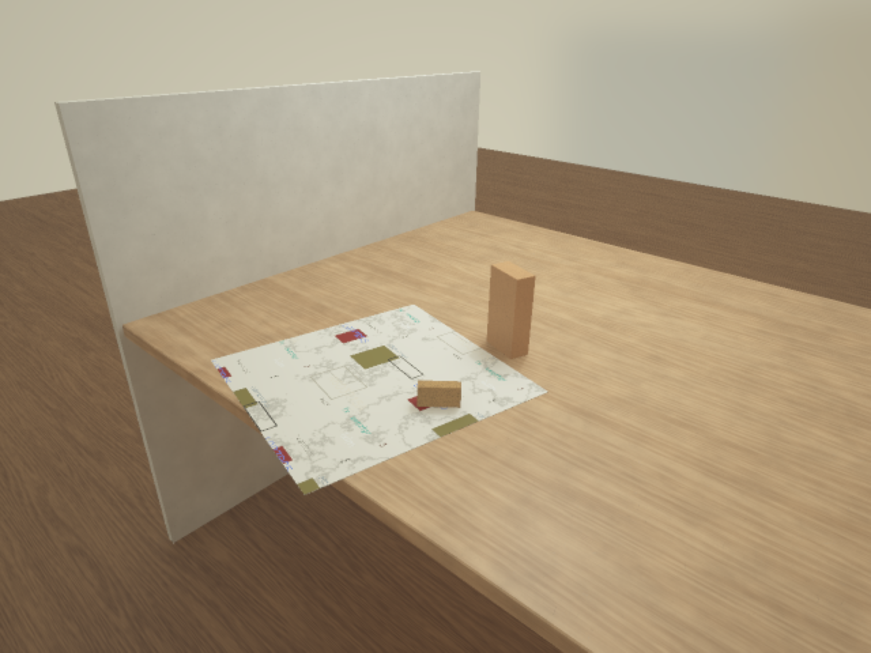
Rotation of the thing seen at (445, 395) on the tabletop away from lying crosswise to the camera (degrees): 2 deg
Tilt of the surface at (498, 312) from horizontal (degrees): 90 deg
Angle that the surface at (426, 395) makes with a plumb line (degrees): 1 deg
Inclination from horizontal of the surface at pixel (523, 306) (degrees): 90 deg
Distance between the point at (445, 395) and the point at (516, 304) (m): 0.220 meters
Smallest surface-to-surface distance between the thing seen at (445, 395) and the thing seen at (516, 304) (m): 0.168 meters
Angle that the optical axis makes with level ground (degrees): 27 deg
